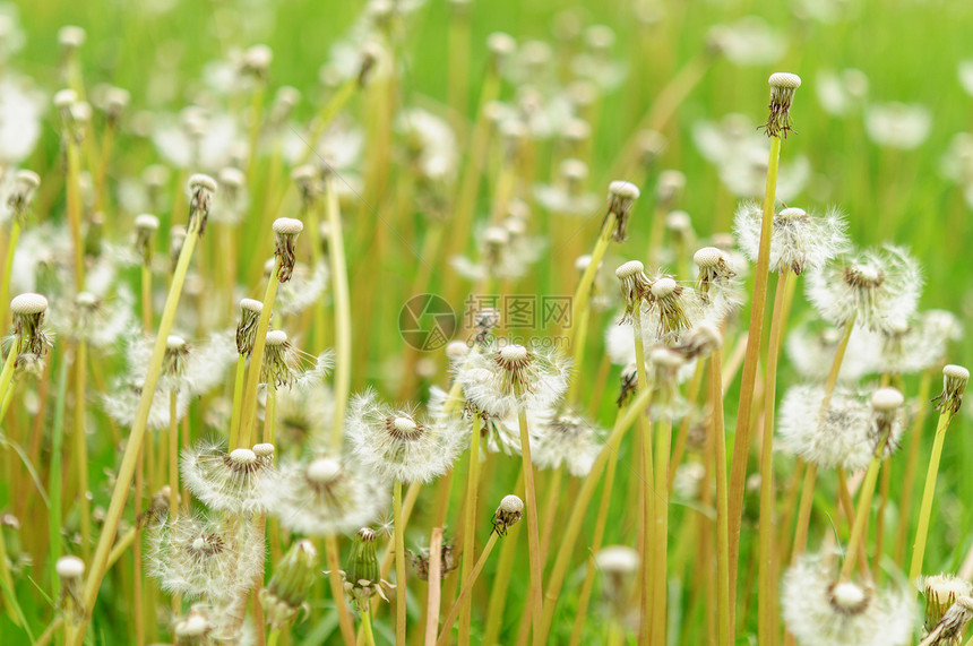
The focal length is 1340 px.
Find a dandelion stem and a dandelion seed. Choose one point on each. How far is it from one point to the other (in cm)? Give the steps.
Dandelion stem: at (751, 364), depth ≈ 47.9 cm
Dandelion seed: at (867, 289), depth ≈ 52.3 cm
Gap across the image ≈ 6.1 cm
Depth gap = 52.3 - 47.9 = 4.4 cm
Total distance = √(gap across the image² + depth gap²) = √(6.1² + 4.4²) = 7.5 cm
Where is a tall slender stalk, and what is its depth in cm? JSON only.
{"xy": [338, 311], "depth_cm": 55.4}
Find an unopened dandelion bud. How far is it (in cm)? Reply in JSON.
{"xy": [290, 584], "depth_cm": 44.0}
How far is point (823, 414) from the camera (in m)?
0.523
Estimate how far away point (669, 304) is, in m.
0.478
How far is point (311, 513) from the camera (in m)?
0.448
